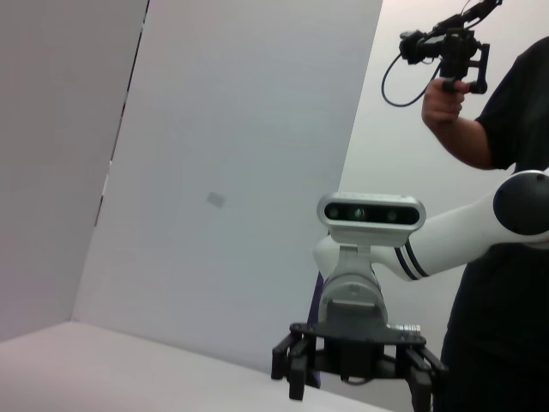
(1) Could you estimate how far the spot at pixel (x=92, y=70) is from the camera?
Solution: 0.816 m.
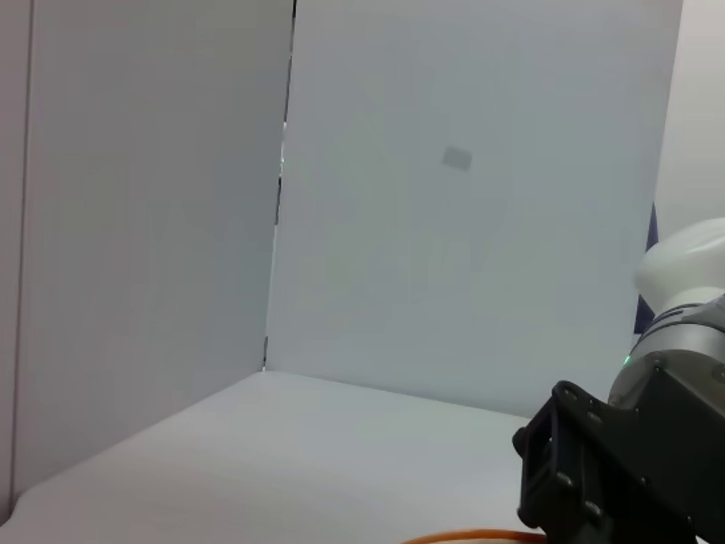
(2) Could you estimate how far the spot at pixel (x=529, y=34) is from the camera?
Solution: 0.836 m.
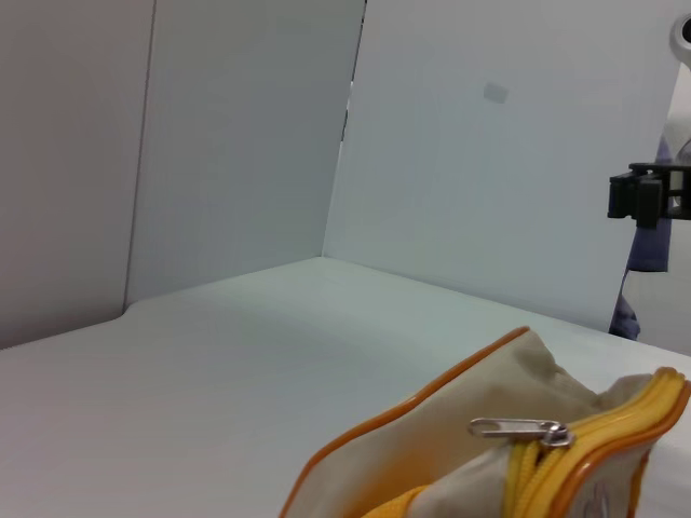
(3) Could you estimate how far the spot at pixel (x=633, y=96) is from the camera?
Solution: 0.793 m.
